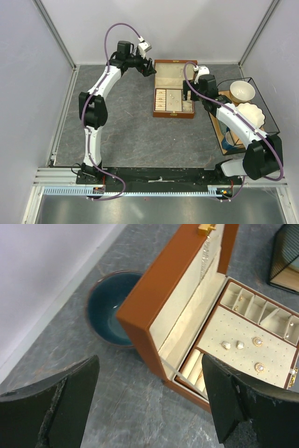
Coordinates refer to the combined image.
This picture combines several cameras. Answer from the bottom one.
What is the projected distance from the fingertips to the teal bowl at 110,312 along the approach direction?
17.6 centimeters
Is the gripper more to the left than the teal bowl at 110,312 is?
No
